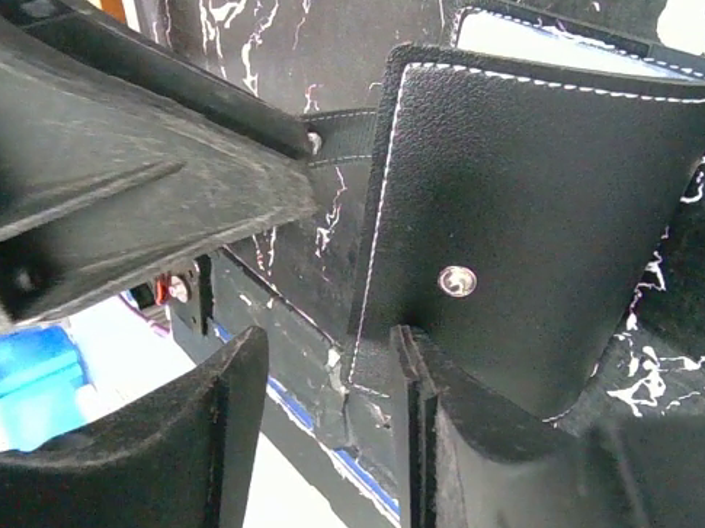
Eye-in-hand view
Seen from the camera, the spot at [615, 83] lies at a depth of 11.1 cm.
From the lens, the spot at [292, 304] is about 29.8 cm away.
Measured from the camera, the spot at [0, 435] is 73.3 cm away.
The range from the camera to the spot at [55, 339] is 75.4 cm.
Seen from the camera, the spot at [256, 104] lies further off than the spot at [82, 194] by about 4.0 cm.
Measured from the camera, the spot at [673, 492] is 3.2 cm away.
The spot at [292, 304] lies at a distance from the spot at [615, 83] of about 21.2 cm.
